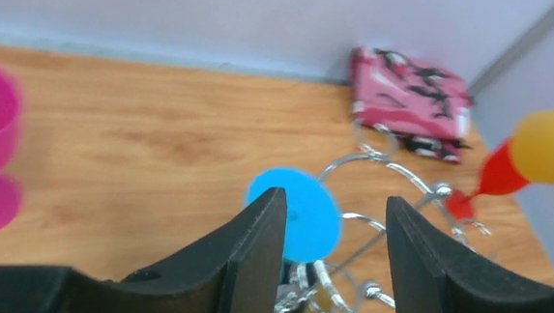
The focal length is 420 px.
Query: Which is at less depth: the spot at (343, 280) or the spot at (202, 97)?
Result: That's the spot at (343, 280).
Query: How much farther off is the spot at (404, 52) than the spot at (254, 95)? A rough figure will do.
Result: Roughly 121 millimetres farther from the camera.
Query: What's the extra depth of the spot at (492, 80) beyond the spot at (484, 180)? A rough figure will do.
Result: 267 millimetres farther.
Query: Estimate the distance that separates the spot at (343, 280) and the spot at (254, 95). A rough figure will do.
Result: I get 328 millimetres.
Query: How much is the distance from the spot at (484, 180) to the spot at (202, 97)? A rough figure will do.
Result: Approximately 483 millimetres.
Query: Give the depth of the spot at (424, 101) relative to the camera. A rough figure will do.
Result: Estimated at 761 millimetres.
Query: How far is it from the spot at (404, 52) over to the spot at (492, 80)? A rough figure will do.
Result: Roughly 284 millimetres.
